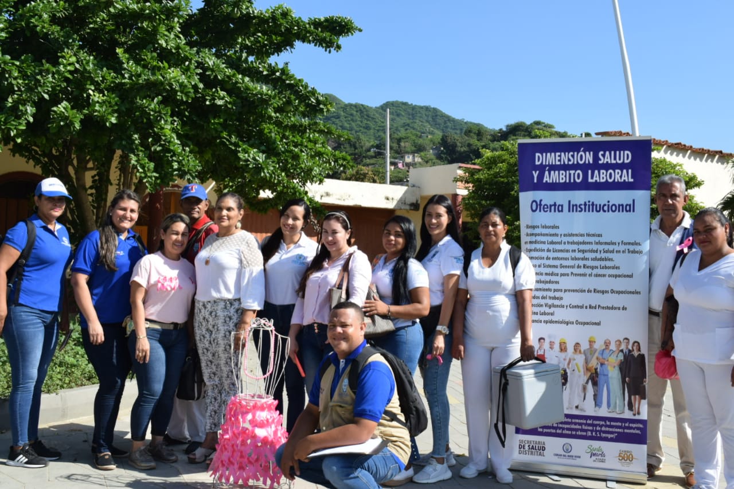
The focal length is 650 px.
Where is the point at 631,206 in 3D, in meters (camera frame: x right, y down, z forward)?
(1.85, -0.27, 4.52)

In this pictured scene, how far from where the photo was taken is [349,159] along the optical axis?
929cm

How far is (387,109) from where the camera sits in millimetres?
35812

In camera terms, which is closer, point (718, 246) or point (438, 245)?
point (718, 246)

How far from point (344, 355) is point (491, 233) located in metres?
1.59

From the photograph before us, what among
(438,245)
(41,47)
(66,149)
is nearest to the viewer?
(438,245)

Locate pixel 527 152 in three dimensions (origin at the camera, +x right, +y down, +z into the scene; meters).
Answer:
(1.19, -0.68, 4.80)

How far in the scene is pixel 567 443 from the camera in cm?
460

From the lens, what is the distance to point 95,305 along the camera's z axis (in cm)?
434

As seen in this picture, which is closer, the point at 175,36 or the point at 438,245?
the point at 438,245

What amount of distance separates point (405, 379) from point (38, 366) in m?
2.63

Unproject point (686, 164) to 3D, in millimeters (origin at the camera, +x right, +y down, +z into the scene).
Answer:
(9121, -2278, 18516)

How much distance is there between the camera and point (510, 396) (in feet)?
13.5

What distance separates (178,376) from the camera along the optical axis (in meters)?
4.54

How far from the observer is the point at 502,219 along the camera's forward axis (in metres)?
4.45

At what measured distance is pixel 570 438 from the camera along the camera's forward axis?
460 cm

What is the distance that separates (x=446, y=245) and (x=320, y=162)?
458cm

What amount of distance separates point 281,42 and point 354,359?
674 cm

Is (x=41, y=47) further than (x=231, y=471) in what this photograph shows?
Yes

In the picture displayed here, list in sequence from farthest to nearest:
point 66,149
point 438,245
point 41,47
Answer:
point 66,149 → point 41,47 → point 438,245

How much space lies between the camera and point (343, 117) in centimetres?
7912

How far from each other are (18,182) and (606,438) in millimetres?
11391

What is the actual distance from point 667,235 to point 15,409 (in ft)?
14.8
